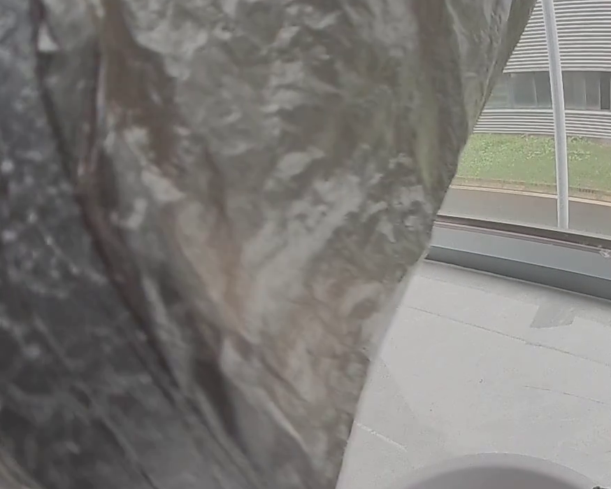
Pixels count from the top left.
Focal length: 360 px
What distance separates the spot at <399, 399> from the spot at <461, 362>, in centimetres? Number only. 11.5
What distance separates the spot at <462, 275> from the spot at <530, 123>, in centimetres? Number only. 30.4
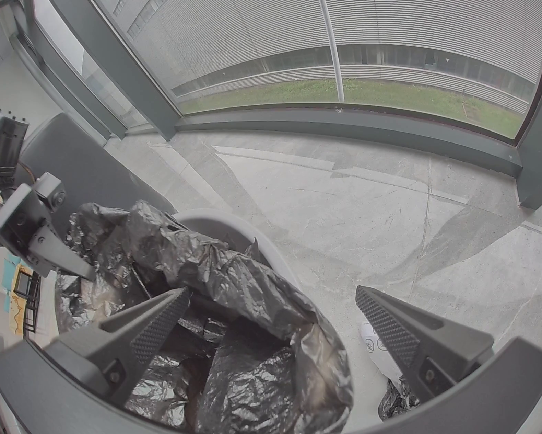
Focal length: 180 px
What distance separates the spot at <275, 210> from the spot at <322, 141>, in centimetres? Number only. 24.1
What distance separates the spot at <272, 192> from the spot at <271, 84>, in centimetres? Number only. 35.3
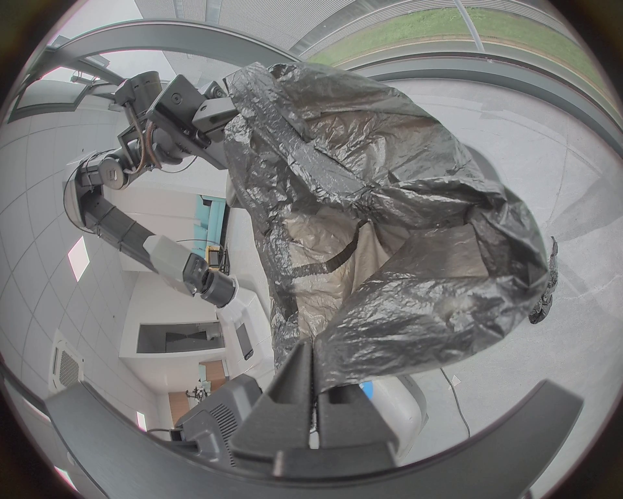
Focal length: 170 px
What distance separates the spot at <245, 282> from the spot at <211, 286>, in centimetres? Number only. 9.8
What distance separates the spot at <226, 290> from the spot at <244, 365>, in centimetres? Number only. 18.6
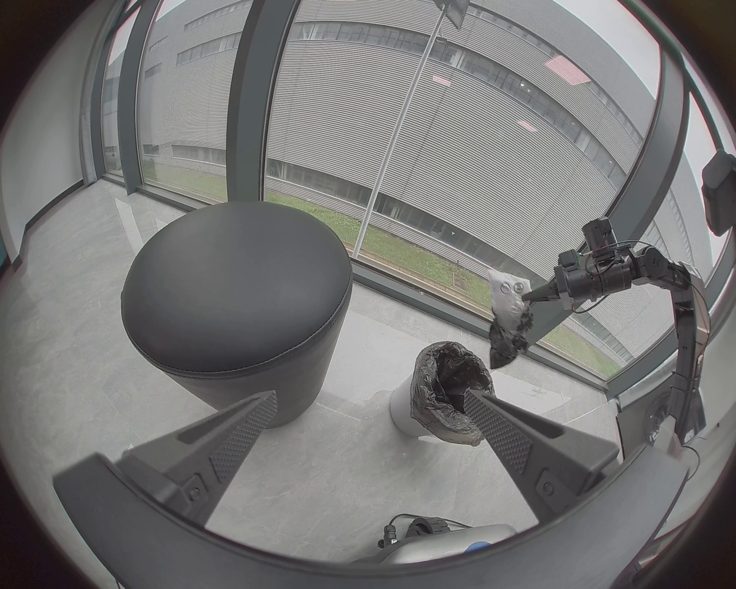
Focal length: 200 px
What distance separates the spot at <251, 139> from the spot at <238, 196>, in centimetres? Number only. 23.9
What distance separates the spot at <538, 190> from the spot at <277, 176>, in centimetres? Number only. 103.0
